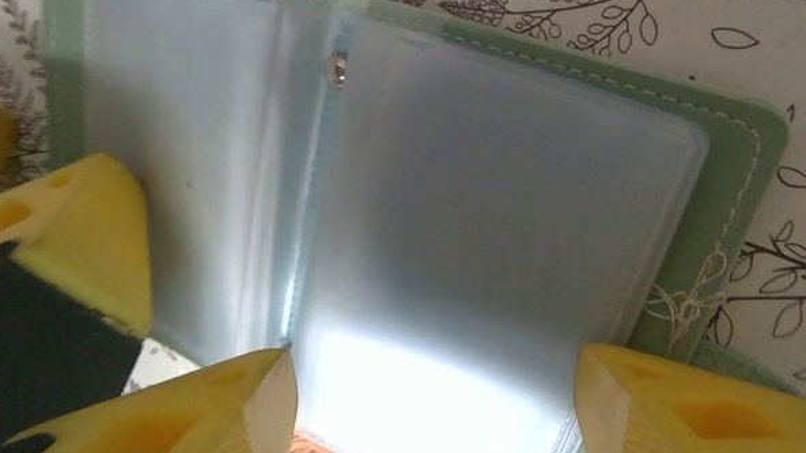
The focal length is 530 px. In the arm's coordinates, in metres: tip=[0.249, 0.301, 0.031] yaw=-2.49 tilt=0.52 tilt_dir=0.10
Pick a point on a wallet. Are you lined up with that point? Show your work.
Wallet: pixel (427, 202)
Going straight down, the gripper lands at: (462, 339)
Gap right in the picture ≈ -0.007 m
Gap up in the picture ≈ 0.028 m
Picture right, in the arm's axes = (cos(yaw), sin(yaw)) = (cos(-2.49), sin(-2.49)) = (-0.795, -0.606)
Picture up, in the arm's axes = (-sin(yaw), cos(yaw)) = (0.606, -0.795)
Move = gap right × picture right + gap up × picture up = -0.007 × (-0.795, -0.606) + 0.028 × (0.606, -0.795) = (0.023, -0.018) m
Goal = tip + move = (0.249, 0.301) + (0.023, -0.018) = (0.272, 0.283) m
Length of the move = √(0.023² + (-0.018)²) = 0.029 m
Lined up (within 0.02 m)? 0.029 ≥ 0.02, so no
